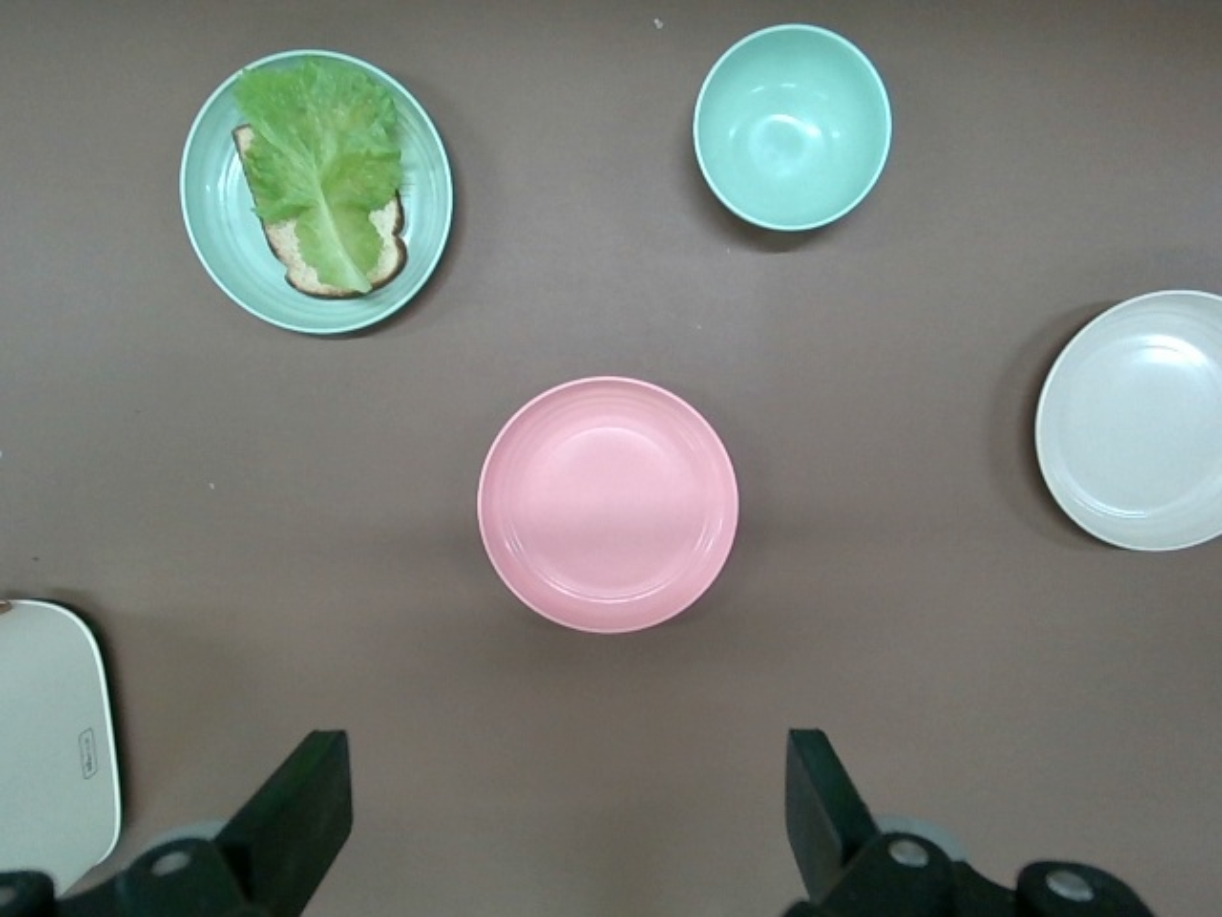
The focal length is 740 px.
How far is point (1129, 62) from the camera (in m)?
0.537
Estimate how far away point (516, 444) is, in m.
0.566
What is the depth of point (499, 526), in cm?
56.9
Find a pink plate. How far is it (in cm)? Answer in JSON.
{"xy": [608, 491], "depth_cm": 58.2}
